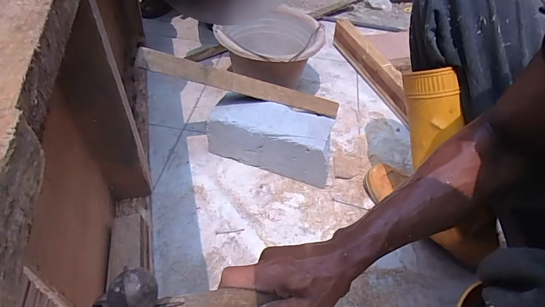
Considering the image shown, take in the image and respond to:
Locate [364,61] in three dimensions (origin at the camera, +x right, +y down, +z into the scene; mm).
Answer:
(254, -252, 936)

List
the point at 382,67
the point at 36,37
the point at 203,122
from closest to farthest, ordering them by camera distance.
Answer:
the point at 36,37 → the point at 203,122 → the point at 382,67

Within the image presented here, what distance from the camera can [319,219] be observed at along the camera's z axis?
62.5 cm

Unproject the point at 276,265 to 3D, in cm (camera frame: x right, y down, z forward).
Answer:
(0.4, 10.4, 31.4)

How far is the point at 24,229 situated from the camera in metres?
0.158

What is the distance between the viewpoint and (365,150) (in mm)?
767

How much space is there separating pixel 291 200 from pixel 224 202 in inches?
5.04

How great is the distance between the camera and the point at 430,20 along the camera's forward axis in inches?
17.07

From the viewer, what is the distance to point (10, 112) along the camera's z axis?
0.567 feet

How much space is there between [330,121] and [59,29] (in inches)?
19.87

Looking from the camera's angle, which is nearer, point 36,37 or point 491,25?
point 36,37

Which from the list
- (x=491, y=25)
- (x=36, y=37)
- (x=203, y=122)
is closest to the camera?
(x=36, y=37)

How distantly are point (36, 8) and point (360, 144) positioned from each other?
653 mm

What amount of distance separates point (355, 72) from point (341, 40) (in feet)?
0.383

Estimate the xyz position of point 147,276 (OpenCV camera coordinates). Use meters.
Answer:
(-0.090, 0.088, 0.243)

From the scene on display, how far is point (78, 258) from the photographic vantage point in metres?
0.404

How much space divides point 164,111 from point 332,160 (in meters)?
0.411

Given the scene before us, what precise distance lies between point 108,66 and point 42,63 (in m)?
0.222

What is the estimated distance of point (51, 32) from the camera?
24.8 cm

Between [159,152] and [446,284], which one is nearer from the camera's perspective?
[446,284]

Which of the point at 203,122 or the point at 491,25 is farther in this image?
the point at 203,122

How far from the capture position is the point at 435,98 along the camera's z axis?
18.22 inches

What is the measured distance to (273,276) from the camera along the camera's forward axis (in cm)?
30.9
